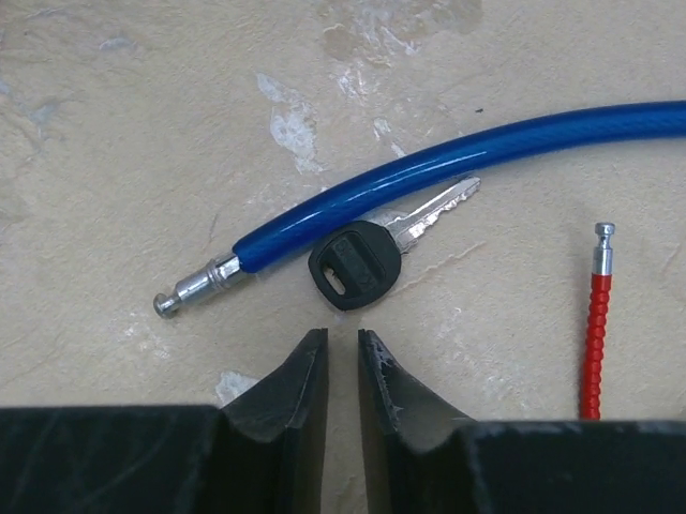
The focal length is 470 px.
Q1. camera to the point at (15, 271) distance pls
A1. Approximately 16.3cm.

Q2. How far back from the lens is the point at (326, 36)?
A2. Approximately 16.5cm.

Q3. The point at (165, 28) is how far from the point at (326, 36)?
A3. Approximately 5.9cm.

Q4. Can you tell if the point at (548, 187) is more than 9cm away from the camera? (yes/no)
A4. Yes.

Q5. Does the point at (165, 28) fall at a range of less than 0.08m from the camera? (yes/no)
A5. No.

